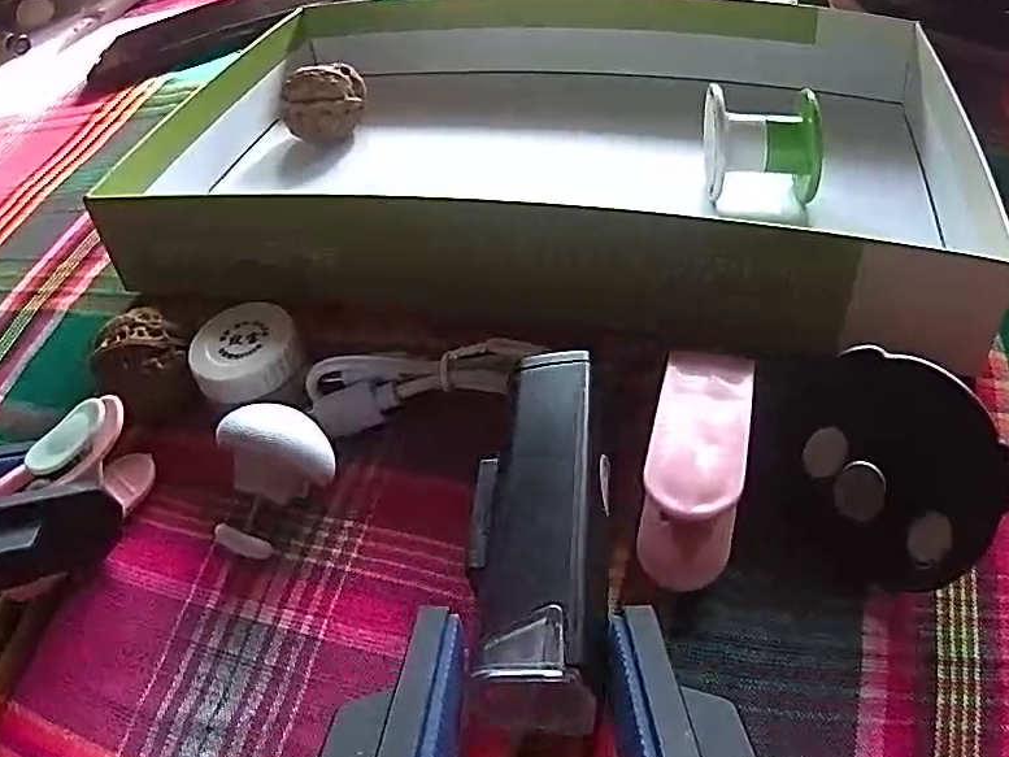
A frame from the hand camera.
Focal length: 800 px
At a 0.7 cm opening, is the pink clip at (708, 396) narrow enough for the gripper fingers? No.
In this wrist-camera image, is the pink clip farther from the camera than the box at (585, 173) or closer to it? Closer.
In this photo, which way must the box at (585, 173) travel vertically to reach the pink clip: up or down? Down.
